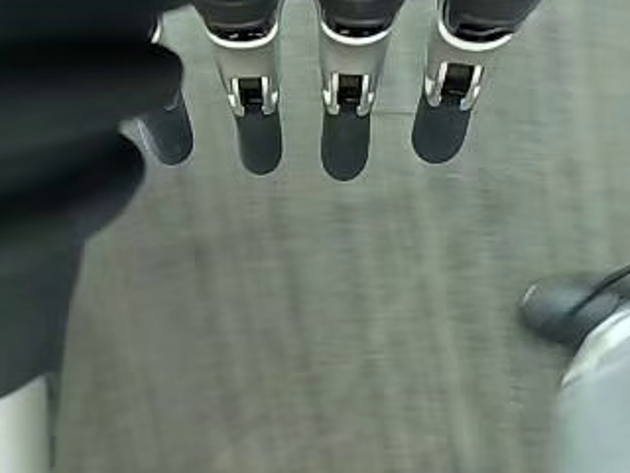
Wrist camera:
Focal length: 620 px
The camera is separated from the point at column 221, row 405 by eight hundred sixty-four millimetres.
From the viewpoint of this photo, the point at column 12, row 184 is sixty millimetres away.
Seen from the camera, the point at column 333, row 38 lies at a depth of one hundred forty-nine millimetres.
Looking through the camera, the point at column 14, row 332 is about sixty-eight millimetres away.
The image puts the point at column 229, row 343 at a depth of eight hundred forty-three millimetres.
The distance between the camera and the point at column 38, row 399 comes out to seventy-six millimetres.
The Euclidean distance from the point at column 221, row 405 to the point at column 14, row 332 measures eight hundred thirty-four millimetres.
